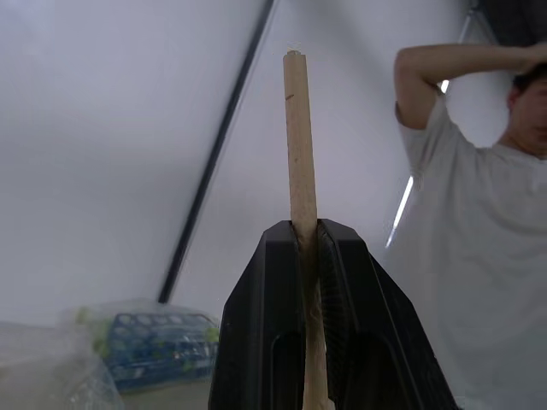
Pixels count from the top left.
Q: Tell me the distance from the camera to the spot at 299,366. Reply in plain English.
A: The distance between the lens and the spot at 299,366 is 0.060 meters.
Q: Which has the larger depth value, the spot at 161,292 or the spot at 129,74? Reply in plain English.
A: Of the spot at 161,292 and the spot at 129,74, the more distant from the viewpoint is the spot at 161,292.
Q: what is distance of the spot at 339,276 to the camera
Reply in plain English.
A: The distance from the camera to the spot at 339,276 is 0.069 meters.
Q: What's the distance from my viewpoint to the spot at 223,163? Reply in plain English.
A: In this image, the depth of the spot at 223,163 is roughly 1.068 meters.
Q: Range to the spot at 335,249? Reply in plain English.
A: The range from the camera to the spot at 335,249 is 0.076 meters.
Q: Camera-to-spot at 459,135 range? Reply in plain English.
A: By my estimate, the spot at 459,135 is 0.743 meters from the camera.
